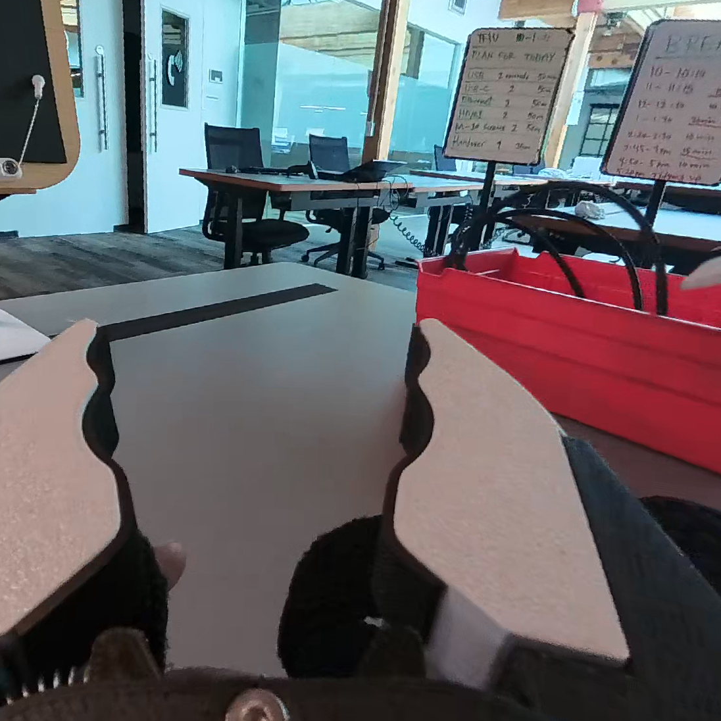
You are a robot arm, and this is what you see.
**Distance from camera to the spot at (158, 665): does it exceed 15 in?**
No

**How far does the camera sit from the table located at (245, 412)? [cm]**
40.2

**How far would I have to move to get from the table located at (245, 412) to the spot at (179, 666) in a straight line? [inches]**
8.7

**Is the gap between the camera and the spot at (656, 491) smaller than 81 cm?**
Yes

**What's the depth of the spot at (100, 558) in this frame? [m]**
0.063

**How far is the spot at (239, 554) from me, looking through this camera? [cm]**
26.1

